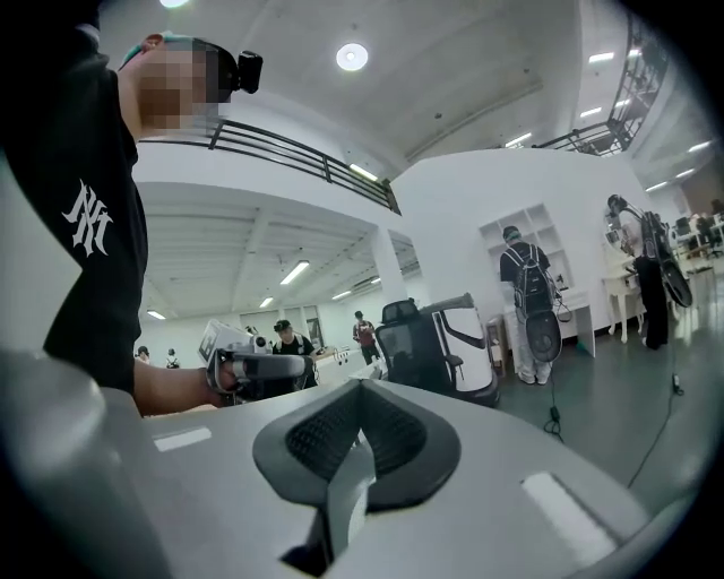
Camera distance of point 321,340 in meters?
6.61 m

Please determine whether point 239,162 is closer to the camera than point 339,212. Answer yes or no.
yes

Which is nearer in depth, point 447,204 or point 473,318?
point 473,318

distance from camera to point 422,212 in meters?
2.73 m

